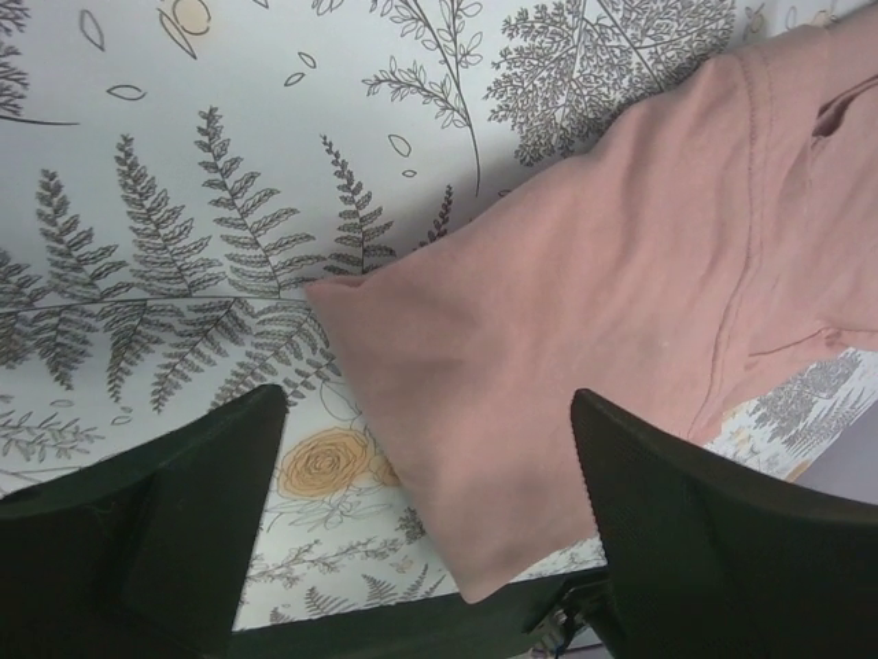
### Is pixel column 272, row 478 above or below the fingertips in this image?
below

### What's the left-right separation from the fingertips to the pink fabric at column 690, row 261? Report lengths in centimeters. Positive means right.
9.9

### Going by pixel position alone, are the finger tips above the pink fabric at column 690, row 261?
no

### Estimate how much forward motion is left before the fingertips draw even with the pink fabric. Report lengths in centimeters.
6.7

